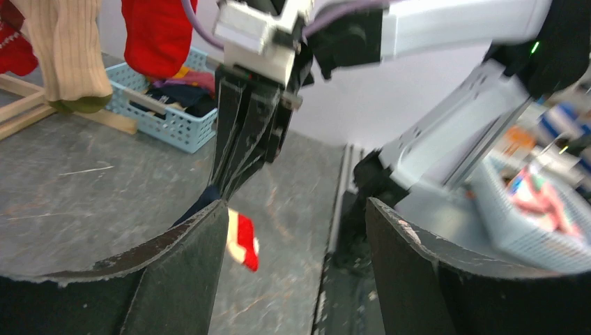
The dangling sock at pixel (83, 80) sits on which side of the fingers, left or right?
Left.

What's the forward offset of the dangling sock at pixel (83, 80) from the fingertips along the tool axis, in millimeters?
289 millimeters.

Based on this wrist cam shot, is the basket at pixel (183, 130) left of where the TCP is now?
Yes.

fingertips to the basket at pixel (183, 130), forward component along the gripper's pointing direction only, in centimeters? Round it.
31 centimeters.

